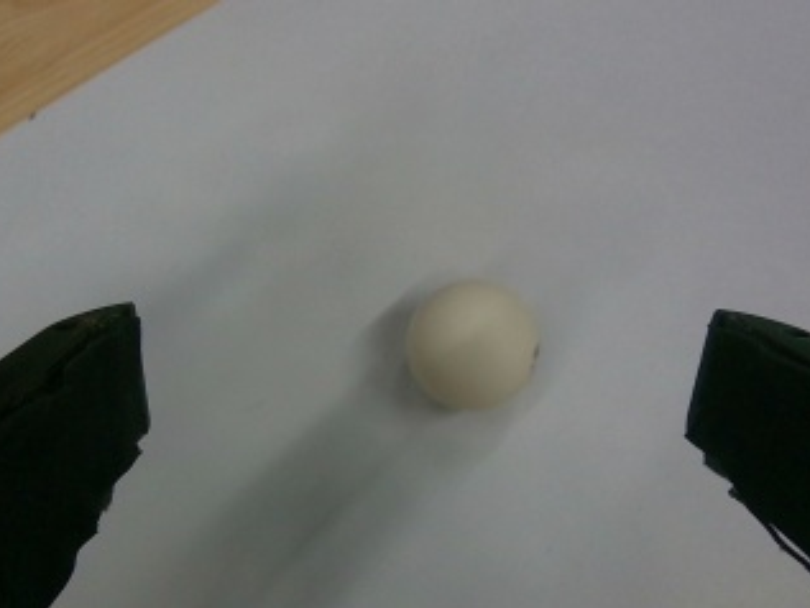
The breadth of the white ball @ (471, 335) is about 3.8 cm.
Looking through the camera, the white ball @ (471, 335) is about 15.6 cm away.
